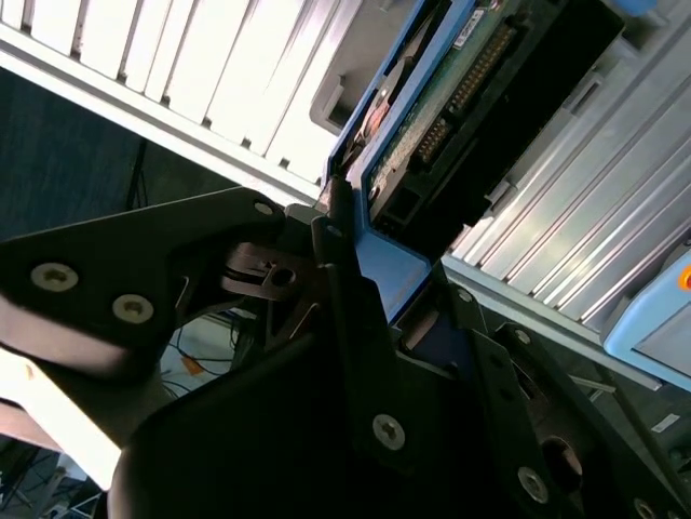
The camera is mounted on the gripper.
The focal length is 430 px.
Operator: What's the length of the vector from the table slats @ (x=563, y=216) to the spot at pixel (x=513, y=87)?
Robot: around 374 mm
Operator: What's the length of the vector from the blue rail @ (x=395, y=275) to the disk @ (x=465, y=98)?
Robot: around 56 mm
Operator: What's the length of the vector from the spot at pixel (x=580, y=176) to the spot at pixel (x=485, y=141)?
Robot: around 357 mm
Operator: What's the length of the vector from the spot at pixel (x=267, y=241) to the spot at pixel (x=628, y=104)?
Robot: around 408 mm
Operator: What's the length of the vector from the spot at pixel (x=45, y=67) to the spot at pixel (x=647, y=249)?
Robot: around 618 mm
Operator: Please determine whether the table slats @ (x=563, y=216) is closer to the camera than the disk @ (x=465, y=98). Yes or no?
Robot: no
